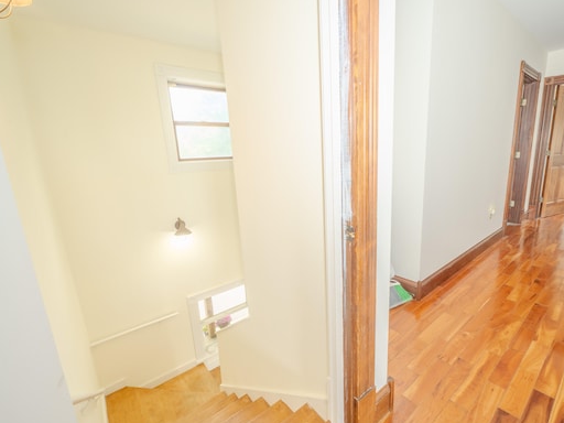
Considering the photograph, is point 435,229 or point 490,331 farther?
point 435,229

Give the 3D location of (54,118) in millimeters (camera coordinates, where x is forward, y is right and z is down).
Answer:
(2589, -2036, -835)

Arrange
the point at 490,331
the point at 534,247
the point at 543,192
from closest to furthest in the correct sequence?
the point at 490,331 → the point at 534,247 → the point at 543,192

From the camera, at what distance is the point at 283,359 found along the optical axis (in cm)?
148

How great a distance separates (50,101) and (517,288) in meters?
4.37

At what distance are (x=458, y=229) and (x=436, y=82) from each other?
137cm

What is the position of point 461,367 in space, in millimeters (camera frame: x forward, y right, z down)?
(1416, 994, 864)

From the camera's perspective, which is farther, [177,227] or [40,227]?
[177,227]

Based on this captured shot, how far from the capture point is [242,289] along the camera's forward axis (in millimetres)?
4335

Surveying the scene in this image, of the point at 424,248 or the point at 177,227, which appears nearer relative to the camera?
the point at 424,248

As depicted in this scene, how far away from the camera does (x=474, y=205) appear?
2.61 meters

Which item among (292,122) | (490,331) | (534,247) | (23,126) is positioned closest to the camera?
(292,122)

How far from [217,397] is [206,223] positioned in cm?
201

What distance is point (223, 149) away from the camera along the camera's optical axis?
3650 millimetres

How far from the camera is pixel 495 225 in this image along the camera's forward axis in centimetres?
306

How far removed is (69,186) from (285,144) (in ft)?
8.39

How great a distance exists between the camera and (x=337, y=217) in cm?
94

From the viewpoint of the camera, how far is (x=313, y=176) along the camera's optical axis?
102 cm

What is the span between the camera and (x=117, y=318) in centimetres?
308

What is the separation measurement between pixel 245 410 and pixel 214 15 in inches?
123

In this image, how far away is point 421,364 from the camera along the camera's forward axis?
4.84 ft

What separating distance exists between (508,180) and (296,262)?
11.0 feet

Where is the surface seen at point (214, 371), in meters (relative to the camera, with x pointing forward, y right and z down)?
(3.68, -0.90, 2.17)
